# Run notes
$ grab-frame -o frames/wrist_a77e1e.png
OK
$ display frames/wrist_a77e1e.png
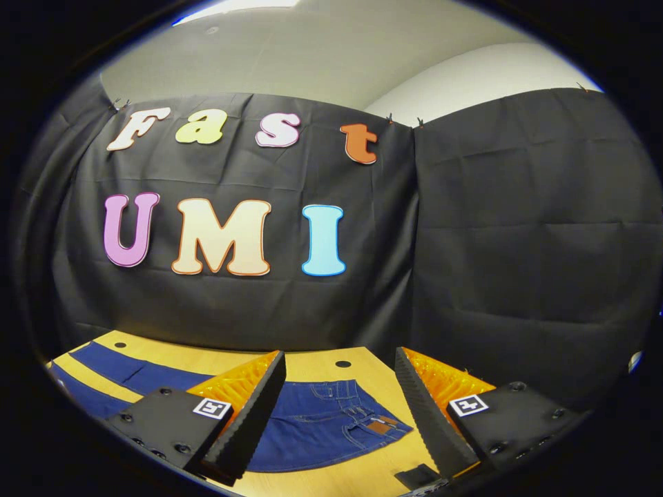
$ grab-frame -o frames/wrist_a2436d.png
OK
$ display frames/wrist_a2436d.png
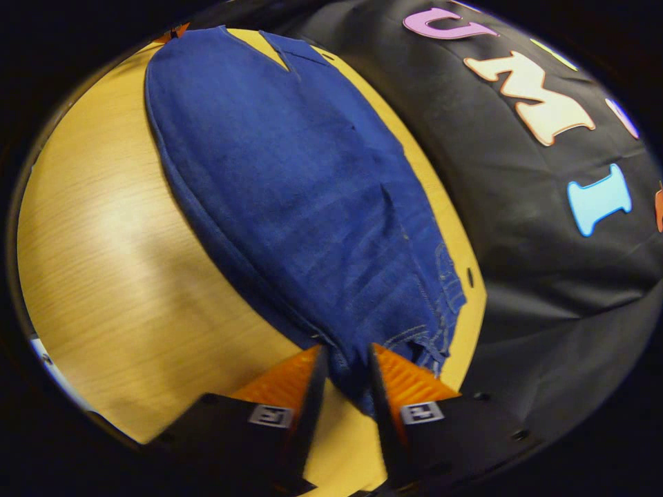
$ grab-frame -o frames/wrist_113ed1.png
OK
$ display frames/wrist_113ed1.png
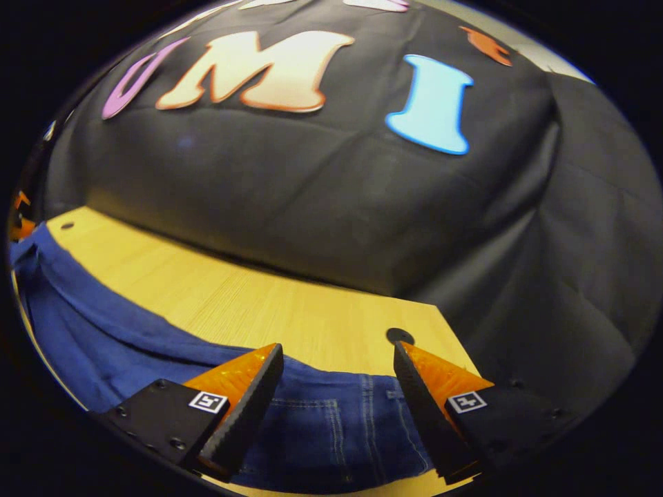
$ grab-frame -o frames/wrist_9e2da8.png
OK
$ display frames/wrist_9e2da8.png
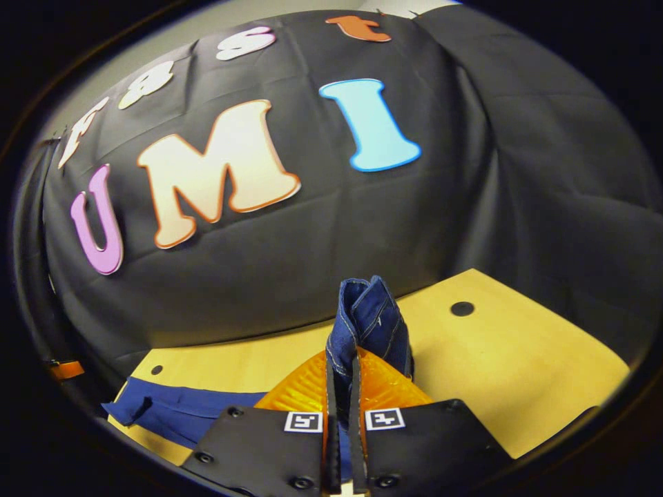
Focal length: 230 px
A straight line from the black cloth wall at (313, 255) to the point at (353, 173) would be 221 millimeters long.
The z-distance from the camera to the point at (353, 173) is 453 millimeters.
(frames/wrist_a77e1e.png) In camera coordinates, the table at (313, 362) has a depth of 698 millimeters.
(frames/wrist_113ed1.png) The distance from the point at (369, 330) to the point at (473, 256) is 366 millimeters.
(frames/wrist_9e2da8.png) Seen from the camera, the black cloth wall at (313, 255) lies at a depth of 476 millimeters.
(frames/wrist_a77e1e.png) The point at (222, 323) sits 700 millimeters from the camera.
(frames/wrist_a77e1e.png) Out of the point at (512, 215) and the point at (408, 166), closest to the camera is the point at (512, 215).
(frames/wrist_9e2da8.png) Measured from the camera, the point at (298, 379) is 92 millimeters away.
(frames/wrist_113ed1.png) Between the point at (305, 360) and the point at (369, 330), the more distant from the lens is the point at (369, 330).
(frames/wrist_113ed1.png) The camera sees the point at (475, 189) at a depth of 397 millimeters.
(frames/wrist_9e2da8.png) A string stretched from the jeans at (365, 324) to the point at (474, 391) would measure 260 millimeters.
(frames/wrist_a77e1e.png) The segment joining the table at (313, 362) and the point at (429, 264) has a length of 726 millimeters.
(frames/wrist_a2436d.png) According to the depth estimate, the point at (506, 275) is 545 millimeters from the camera.
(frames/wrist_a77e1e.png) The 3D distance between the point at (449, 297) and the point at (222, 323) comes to 959 millimeters.
